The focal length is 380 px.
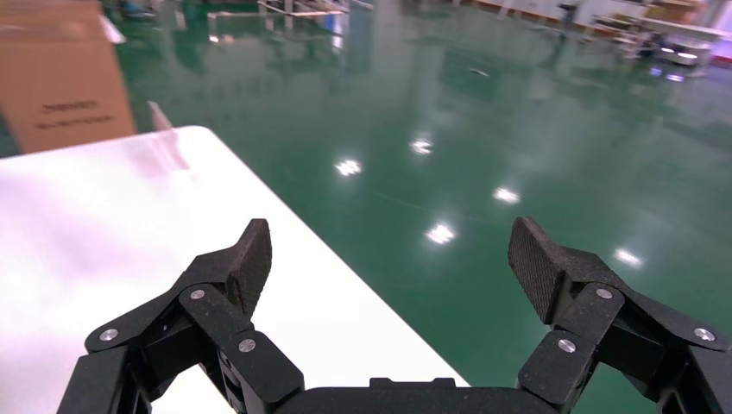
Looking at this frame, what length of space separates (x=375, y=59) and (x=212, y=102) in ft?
5.886

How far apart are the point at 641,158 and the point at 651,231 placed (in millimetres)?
883

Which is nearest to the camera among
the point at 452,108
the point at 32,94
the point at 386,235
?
the point at 32,94

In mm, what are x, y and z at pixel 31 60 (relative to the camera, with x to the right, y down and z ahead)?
(-1163, -519, 1289)

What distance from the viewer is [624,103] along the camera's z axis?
3425 mm

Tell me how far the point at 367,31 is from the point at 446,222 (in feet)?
11.610

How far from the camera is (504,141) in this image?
9.108 ft

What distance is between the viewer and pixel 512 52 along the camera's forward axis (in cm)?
436.4

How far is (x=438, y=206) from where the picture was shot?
2173 mm

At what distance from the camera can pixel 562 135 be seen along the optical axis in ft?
9.525

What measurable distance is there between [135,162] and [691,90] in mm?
4967

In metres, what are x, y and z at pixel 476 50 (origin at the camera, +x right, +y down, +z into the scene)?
(1.243, -1.859, 4.334)

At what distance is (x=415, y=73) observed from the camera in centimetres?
369.3

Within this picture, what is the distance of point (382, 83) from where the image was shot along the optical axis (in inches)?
136.87

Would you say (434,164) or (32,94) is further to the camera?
(434,164)

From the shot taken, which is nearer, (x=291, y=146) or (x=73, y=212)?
(x=73, y=212)

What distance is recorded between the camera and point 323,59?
384.2cm

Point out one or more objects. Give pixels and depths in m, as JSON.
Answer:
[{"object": "table", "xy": [130, 224], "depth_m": 0.696}, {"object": "green floor", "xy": [483, 139], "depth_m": 2.792}]
